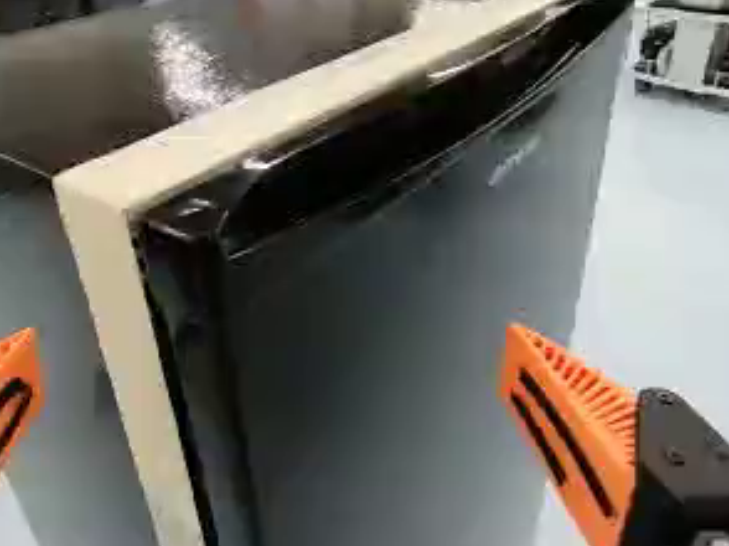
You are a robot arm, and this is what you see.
depth from camera for the door at pixel (425, 363)
I need it in m.
0.342

does the pale strip at pixel (249, 125) sit closer to the lens than the point at (521, 100) does
Yes.

Quick one: depth of the point at (75, 162)? I need it in m.
0.213

